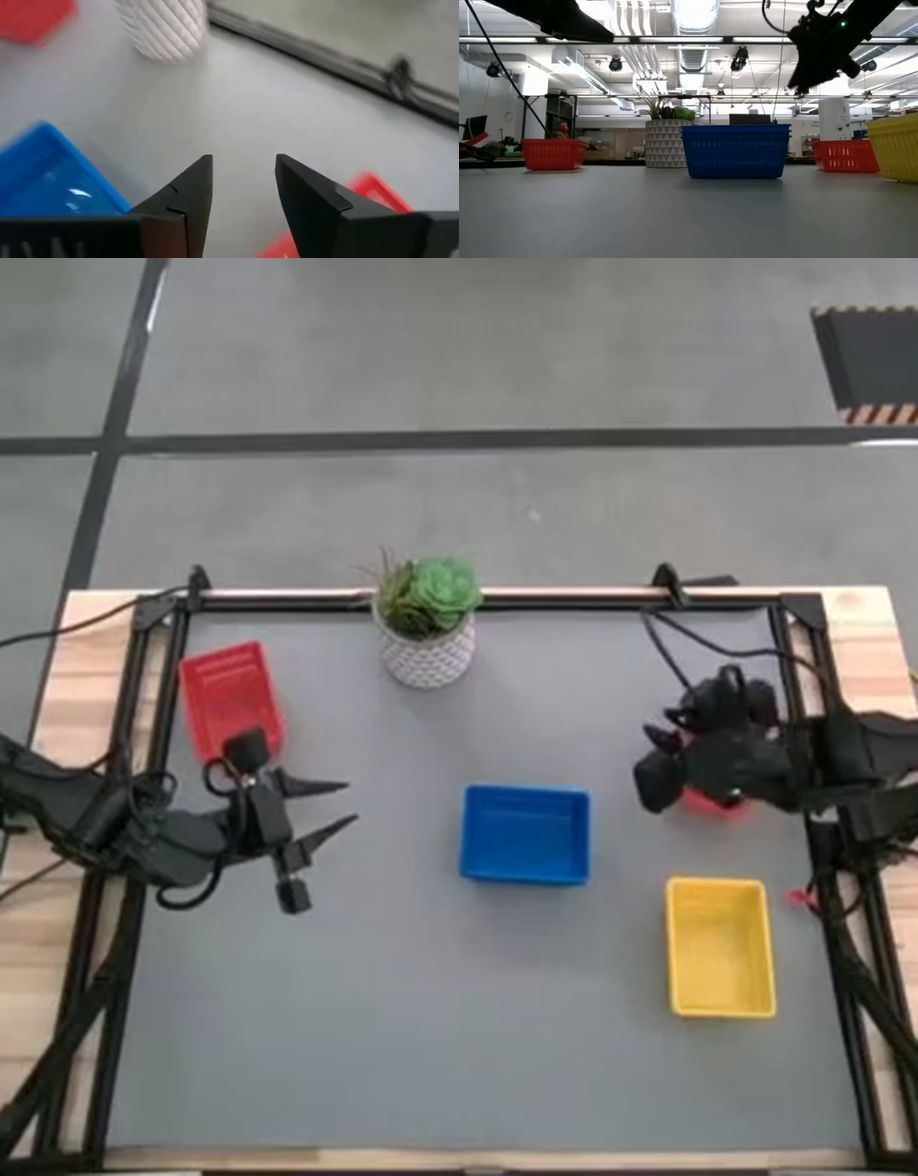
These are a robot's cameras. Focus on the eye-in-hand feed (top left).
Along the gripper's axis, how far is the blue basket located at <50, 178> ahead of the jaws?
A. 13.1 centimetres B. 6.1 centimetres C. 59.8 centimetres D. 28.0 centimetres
A
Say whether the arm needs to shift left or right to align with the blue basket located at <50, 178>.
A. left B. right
A
